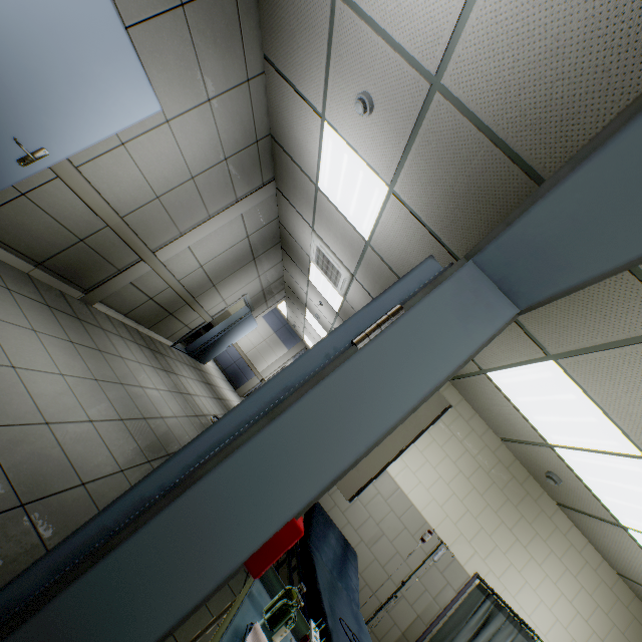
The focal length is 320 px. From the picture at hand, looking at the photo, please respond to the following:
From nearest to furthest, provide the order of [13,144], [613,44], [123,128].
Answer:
[613,44] < [13,144] < [123,128]

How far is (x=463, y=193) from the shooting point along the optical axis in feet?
7.70

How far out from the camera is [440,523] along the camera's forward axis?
13.1ft

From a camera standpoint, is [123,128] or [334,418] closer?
[334,418]

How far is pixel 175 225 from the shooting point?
14.6 feet

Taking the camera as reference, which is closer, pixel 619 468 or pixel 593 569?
pixel 619 468

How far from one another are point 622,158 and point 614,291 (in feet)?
6.12

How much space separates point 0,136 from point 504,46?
3286 millimetres

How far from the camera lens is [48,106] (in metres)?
2.34

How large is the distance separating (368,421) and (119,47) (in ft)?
10.4

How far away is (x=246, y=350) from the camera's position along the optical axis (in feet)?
42.8

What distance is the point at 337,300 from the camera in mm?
6258

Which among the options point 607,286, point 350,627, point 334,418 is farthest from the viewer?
point 350,627

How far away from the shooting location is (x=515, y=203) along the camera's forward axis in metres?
2.08

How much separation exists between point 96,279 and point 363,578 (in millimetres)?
5034

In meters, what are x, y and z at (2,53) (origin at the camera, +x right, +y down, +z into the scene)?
(-1.99, -1.67, 2.01)

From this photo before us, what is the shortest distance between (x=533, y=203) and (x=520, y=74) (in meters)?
1.44

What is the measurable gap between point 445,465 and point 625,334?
281 centimetres

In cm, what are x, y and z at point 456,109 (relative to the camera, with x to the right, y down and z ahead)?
(85, -132, 201)

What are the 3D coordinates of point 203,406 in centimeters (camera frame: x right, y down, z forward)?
(-236, 172, 642)

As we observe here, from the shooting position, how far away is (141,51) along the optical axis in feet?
8.57

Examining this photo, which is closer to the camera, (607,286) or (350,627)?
(607,286)

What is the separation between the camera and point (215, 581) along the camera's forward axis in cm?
69
